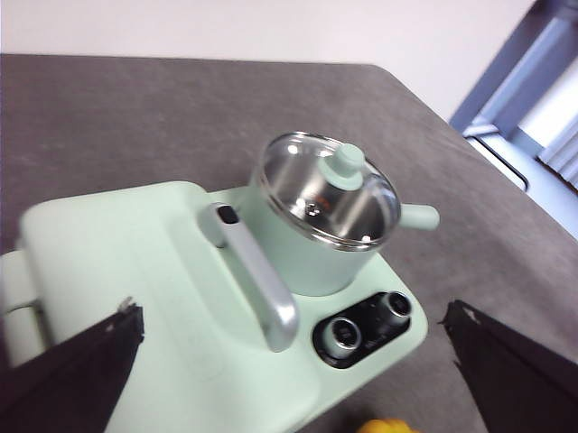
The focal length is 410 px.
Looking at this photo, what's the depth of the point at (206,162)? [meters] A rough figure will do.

It's 0.59 m away.

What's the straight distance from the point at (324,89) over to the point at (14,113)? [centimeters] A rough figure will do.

~58 cm

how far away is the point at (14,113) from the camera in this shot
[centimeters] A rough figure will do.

About 52 cm from the camera.

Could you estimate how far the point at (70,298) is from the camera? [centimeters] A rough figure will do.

I'd say 30 cm.

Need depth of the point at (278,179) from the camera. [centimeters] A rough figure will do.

About 40 cm from the camera.

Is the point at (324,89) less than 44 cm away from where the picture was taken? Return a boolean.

False

